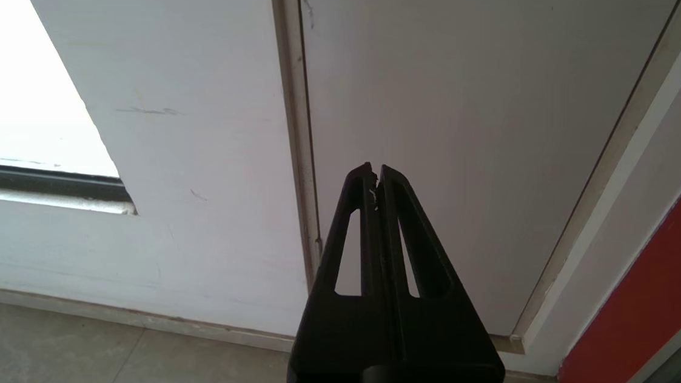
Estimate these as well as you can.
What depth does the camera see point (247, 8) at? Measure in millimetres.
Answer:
571
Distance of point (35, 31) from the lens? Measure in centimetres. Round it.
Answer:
74
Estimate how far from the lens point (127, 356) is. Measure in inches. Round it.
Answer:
49
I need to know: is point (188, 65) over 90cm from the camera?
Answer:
no
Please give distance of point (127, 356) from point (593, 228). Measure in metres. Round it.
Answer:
1.33
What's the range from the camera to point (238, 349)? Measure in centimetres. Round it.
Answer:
124
